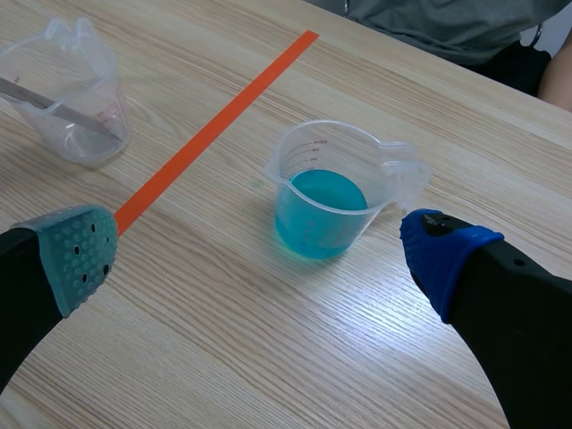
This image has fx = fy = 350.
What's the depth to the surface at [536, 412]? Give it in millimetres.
approx. 67mm
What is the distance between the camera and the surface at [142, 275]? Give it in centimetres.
approx. 28.7cm
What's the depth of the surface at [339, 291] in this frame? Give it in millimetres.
approx. 297mm
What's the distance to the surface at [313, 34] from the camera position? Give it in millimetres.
approx. 481mm
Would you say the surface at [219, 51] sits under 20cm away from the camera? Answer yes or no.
no
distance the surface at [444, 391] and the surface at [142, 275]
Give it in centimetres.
approx. 25.6cm
